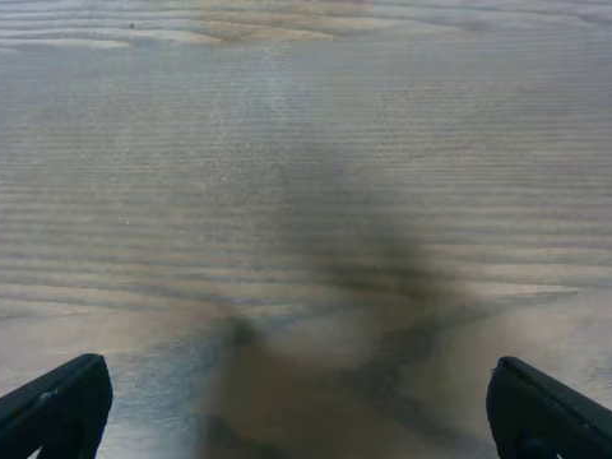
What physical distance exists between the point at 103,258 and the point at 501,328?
0.604 ft

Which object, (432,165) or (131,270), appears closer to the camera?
(131,270)

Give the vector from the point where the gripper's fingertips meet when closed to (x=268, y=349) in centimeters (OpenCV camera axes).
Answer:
(-1.3, 1.7, 8.0)

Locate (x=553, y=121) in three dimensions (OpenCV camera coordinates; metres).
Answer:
(0.139, -0.060, 0.234)

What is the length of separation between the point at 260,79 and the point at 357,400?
18.8cm

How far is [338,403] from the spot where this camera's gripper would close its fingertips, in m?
0.08

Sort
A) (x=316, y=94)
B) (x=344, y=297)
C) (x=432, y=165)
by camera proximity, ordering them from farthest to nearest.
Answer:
(x=316, y=94) > (x=432, y=165) > (x=344, y=297)

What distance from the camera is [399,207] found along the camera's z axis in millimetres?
208

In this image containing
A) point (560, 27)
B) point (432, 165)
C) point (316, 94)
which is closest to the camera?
point (432, 165)

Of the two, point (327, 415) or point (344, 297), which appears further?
point (344, 297)

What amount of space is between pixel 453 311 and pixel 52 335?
0.18 m

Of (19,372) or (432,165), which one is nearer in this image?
(19,372)

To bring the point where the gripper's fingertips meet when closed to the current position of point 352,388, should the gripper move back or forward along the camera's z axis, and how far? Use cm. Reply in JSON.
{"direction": "forward", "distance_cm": 7.3}

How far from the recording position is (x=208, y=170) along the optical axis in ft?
0.72

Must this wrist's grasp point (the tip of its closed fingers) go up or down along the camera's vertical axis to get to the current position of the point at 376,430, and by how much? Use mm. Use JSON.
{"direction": "down", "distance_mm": 44}

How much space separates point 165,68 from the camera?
25.7cm

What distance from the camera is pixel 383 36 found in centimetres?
26.9

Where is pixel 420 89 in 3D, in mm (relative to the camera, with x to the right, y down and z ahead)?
(67, -83, 246)

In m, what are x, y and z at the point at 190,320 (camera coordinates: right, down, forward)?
(-0.051, 0.040, 0.181)

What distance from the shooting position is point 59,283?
0.621 feet

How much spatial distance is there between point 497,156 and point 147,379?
0.667ft

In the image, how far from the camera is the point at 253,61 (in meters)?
0.26

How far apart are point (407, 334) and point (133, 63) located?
0.23 m

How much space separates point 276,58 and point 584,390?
0.24 m

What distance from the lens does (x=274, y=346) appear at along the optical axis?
0.18m

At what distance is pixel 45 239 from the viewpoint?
0.20 m

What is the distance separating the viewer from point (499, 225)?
8.00 inches
